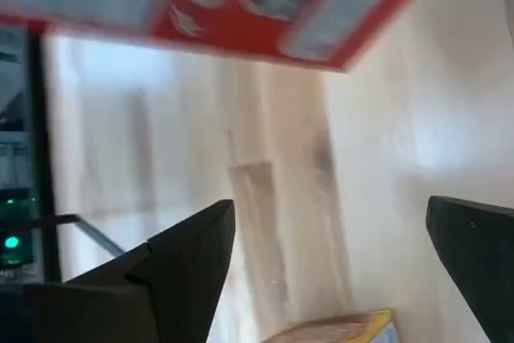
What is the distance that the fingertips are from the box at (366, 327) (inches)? That's about 3.2in.
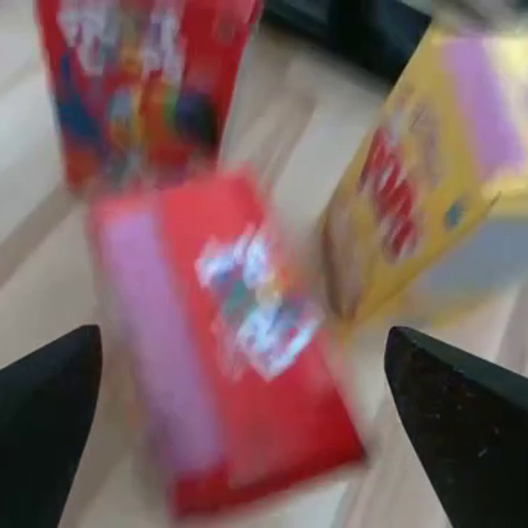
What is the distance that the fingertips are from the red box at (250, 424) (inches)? That's about 0.9in.
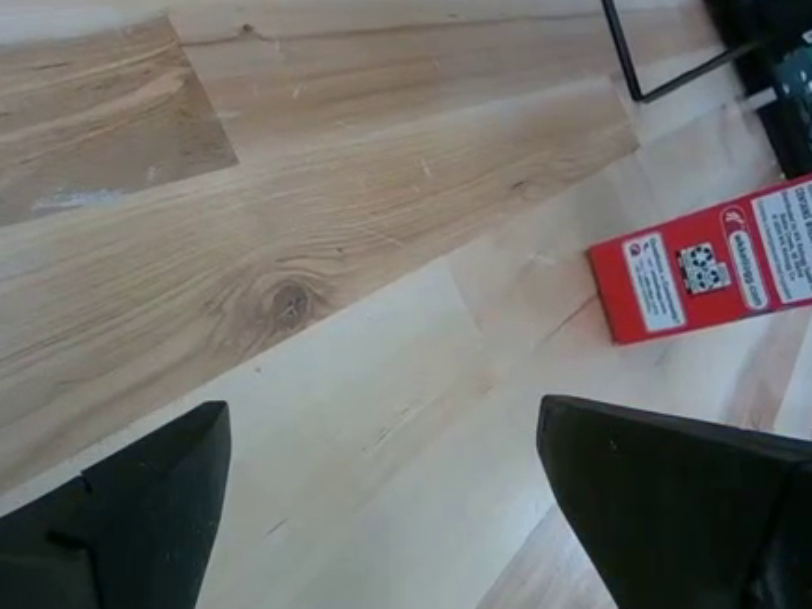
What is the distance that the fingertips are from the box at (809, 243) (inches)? That's about 6.8in.
